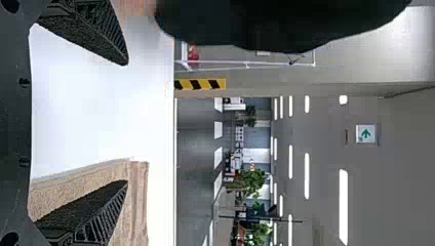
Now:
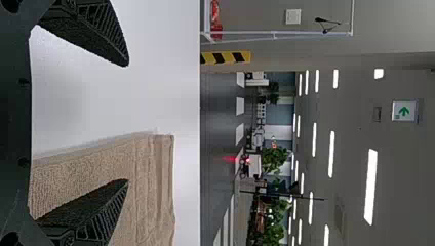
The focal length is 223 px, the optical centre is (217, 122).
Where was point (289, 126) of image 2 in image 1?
[267, 149]
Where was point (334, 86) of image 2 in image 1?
[306, 111]
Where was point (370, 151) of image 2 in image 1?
[341, 171]
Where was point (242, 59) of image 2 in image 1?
[218, 86]
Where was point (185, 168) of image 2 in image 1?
[159, 191]
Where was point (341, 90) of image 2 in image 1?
[312, 114]
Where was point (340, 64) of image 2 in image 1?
[307, 91]
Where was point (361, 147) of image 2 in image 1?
[333, 168]
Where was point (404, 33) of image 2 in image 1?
[358, 66]
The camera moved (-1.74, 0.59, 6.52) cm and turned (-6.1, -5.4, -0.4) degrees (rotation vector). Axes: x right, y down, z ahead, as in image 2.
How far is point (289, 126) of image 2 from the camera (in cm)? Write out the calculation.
In image 1: (267, 149)
Lens distortion: small
With the camera's turn undone = (267, 149) rotated by (6.1, 5.4, 0.4) degrees = (289, 126)
Parallax in x = 289 - 289 = 0 px, too small to triangulate
Depth: about 1138.6 cm
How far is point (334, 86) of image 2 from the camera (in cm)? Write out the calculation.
In image 1: (306, 111)
Lens distortion: small
With the camera's turn undone = (306, 111) rotated by (6.1, 5.4, 0.4) degrees = (333, 87)
Parallax in x = 333 - 334 = -1 px, too small to triangulate
Depth: about 602.0 cm
